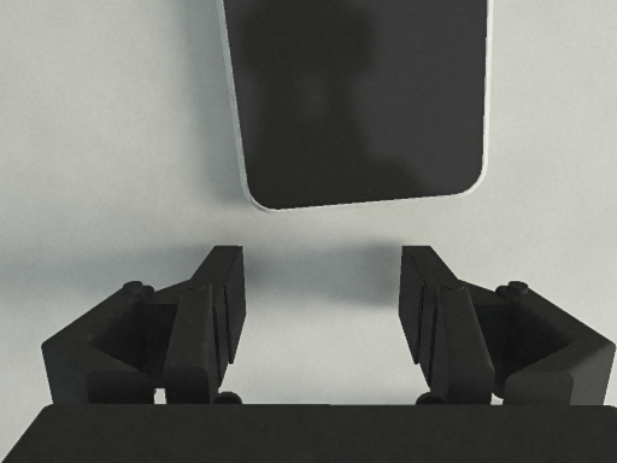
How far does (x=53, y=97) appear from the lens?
5.47 inches

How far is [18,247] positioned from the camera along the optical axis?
15.4 cm

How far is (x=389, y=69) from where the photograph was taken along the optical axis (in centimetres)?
12.9

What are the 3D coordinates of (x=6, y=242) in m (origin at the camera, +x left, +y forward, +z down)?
(0.093, 0.154, 0.004)

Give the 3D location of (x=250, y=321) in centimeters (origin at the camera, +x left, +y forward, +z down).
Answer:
(1.9, 16.3, 2.9)

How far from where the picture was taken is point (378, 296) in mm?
160

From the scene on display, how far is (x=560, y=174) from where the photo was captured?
147 millimetres

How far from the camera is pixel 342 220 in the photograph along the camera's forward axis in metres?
0.15

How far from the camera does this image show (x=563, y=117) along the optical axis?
141 mm

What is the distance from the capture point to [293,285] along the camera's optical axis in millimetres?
159

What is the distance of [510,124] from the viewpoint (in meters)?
0.14
